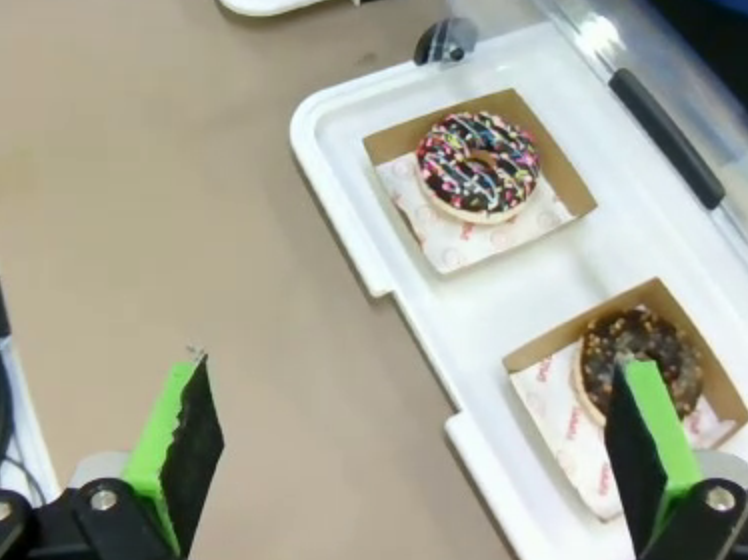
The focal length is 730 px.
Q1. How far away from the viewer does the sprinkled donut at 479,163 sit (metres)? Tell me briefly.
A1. Maybe 0.540 meters.

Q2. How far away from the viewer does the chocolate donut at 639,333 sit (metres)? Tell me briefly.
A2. Maybe 0.482 meters.

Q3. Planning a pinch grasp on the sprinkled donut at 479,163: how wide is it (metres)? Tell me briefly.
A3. roughly 0.091 meters

